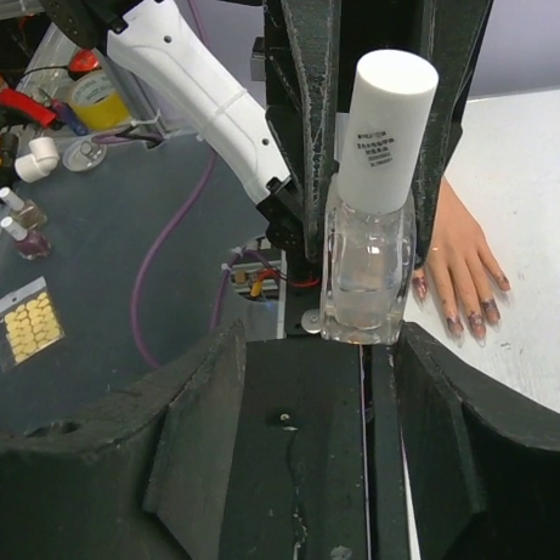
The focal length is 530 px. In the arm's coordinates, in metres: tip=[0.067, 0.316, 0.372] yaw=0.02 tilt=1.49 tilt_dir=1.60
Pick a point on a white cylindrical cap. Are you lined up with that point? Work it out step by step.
White cylindrical cap: pixel (391, 123)
Where the gripper would land if it went straight down: (404, 537)
Offset right in the image ≈ 0.027 m (as if seen from straight overhead; perspective puts the point's pixel left of the landing spot)
Offset up in the image ≈ 0.006 m
Image right, in the arm's axes = (cos(yaw), sin(yaw)) = (cos(0.02), sin(0.02)) = (1.000, 0.020)
Image up, in the arm's axes = (-sin(yaw), cos(yaw)) = (-0.020, 1.000)
Move = offset right * image right + offset up * image up = 0.027 * (1.000, 0.020) + 0.006 * (-0.020, 1.000) = (0.027, 0.007) m
Target = tip + move = (0.067, 0.316) + (0.027, 0.007) = (0.094, 0.323) m
Length of the move = sqrt(0.027^2 + 0.007^2) = 0.028 m
Lined up (within 0.02 m)? 0.028 >= 0.02, so no
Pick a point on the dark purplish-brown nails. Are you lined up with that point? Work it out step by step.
Dark purplish-brown nails: pixel (474, 317)
Where the gripper would land if it went straight down: (404, 537)
Offset right in the image ≈ 0.089 m
Offset up in the image ≈ 0.195 m
Image right, in the arm's axes = (cos(yaw), sin(yaw)) = (cos(0.02), sin(0.02)) = (1.000, 0.020)
Image up, in the arm's axes = (-sin(yaw), cos(yaw)) = (-0.020, 1.000)
Move = offset right * image right + offset up * image up = 0.089 * (1.000, 0.020) + 0.195 * (-0.020, 1.000) = (0.085, 0.197) m
Target = tip + move = (0.067, 0.316) + (0.085, 0.197) = (0.152, 0.513) m
Length of the move = sqrt(0.085^2 + 0.197^2) = 0.215 m
Lined up (within 0.02 m)? 0.215 >= 0.02, so no
